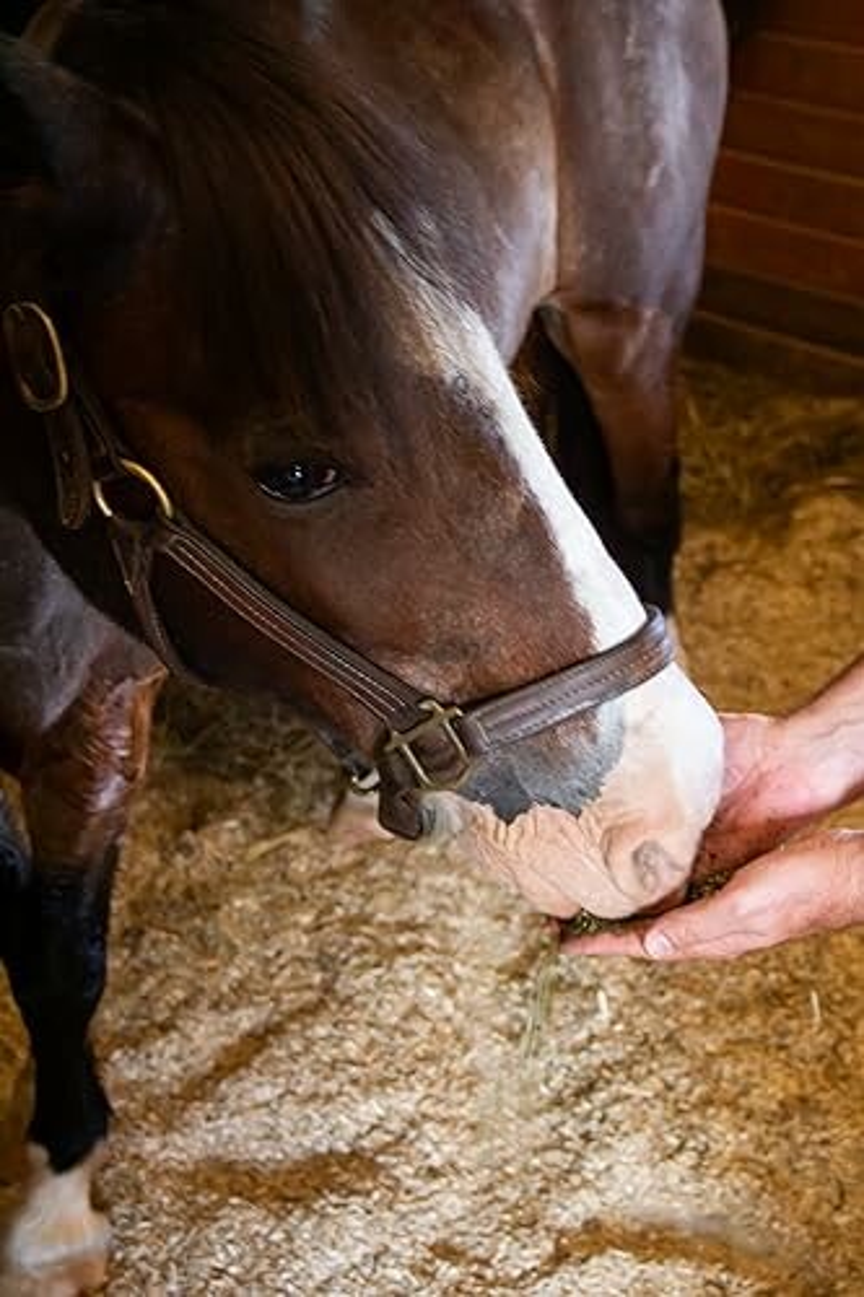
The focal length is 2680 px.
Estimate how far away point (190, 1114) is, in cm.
206.3
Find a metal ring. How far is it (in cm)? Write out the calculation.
Pixel: (146, 481)
Endpoints: (94, 486), (169, 496)
Span in pixels = sqrt((169 - 94)**2 + (496 - 486)**2) = 76 px
Actual span ~ 4.4 cm
Distance = focal length * actual span / span in pixels = 2680 * 4.4 / 76 = 155.2 cm
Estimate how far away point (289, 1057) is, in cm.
212.1
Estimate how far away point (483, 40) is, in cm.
213.7
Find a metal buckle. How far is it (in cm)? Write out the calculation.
Pixel: (432, 727)
Endpoints: (424, 699), (444, 789)
Span in pixels = sqrt((444 - 424)**2 + (789 - 699)**2) = 92 px
Actual span ~ 5.3 cm
Distance = focal length * actual span / span in pixels = 2680 * 5.3 / 92 = 154.4 cm
